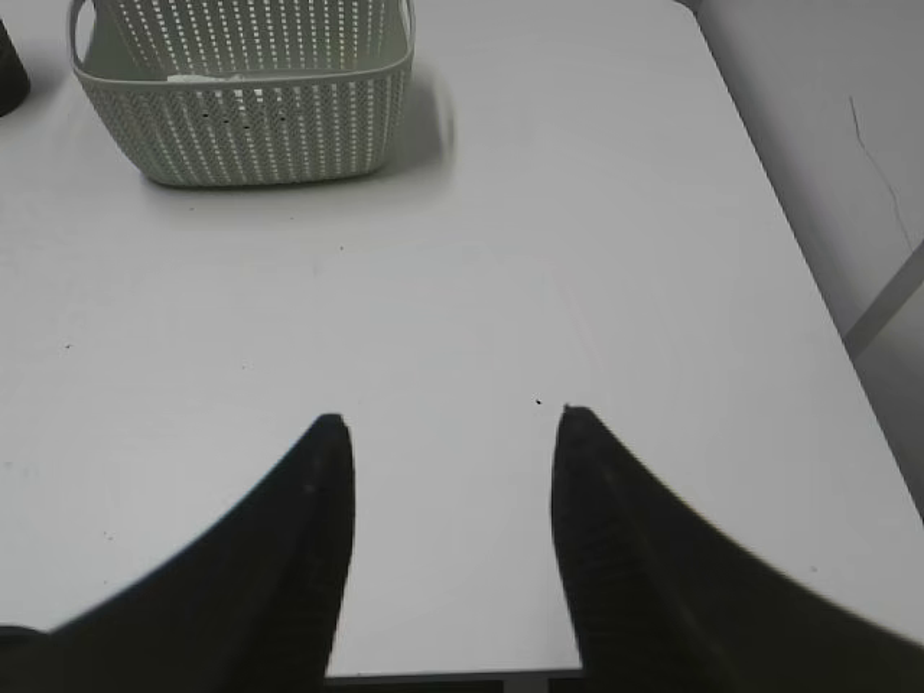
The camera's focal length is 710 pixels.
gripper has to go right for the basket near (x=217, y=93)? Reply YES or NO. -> NO
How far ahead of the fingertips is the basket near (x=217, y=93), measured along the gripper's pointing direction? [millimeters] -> ~333 mm
